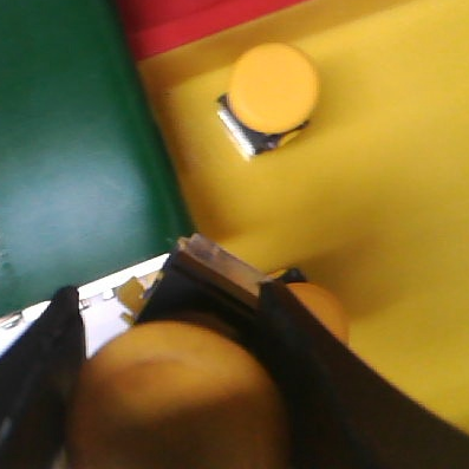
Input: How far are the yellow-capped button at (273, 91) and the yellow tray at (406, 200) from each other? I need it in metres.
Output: About 0.119 m.
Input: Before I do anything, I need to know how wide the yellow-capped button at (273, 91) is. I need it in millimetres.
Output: About 36 mm.
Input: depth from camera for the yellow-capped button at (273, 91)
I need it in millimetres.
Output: About 242 mm.
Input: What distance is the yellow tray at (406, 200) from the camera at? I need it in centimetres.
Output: About 31.2 cm.
